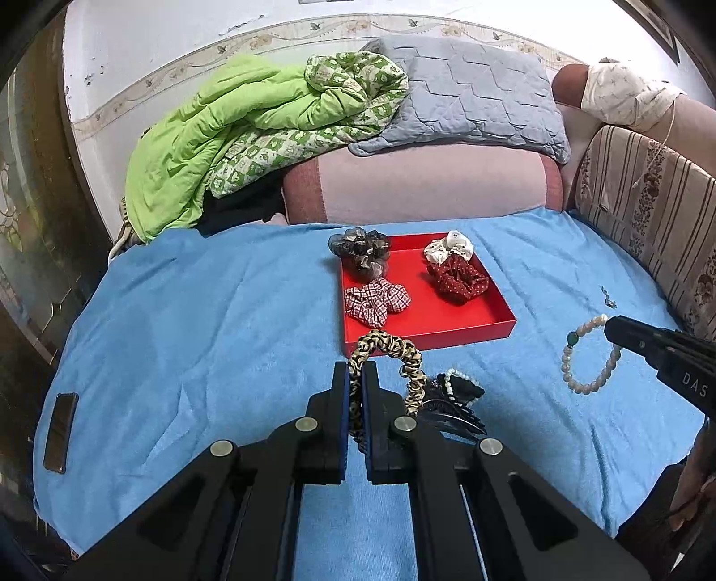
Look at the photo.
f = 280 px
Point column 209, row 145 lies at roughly 54.1 cm from the camera.
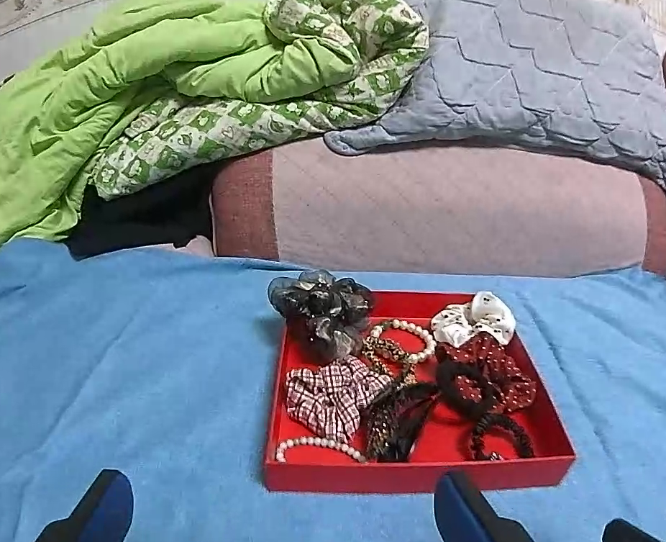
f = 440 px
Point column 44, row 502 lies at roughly 24.5 cm from the camera.
